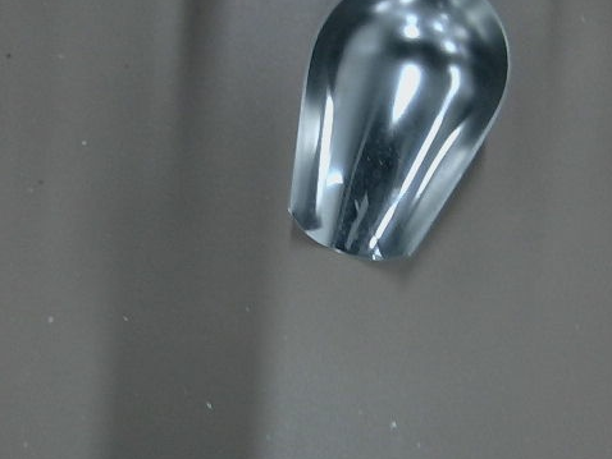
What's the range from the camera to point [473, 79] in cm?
29.2

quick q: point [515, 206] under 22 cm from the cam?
no

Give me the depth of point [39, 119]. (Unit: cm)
32.2

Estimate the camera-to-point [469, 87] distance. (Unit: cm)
29.3

